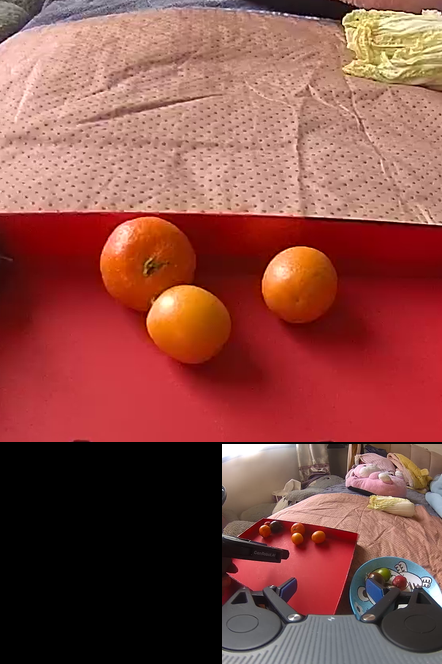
(1) How far away does the point at (x=77, y=225) sit from the point where this was shot (cm)?
Solution: 26.7 cm.
(2) closer to camera: the point at (x=85, y=25) or the red tray at (x=113, y=441)?
Solution: The red tray at (x=113, y=441).
(3) Give the depth of the point at (x=132, y=351) relative to the camera. [cm]
Solution: 24.0 cm.
(4) Which of the point at (x=270, y=118) or the point at (x=6, y=356) is the shorter distance from the camera?
Solution: The point at (x=6, y=356).
(5) Depth ordering question: the point at (x=67, y=421) in front of the point at (x=249, y=286) relative to the camera? Yes or no?
Solution: Yes.
(6) Estimate the true distance between the point at (x=85, y=25) and the red tray at (x=113, y=441). [cm]
Solution: 45.0 cm.
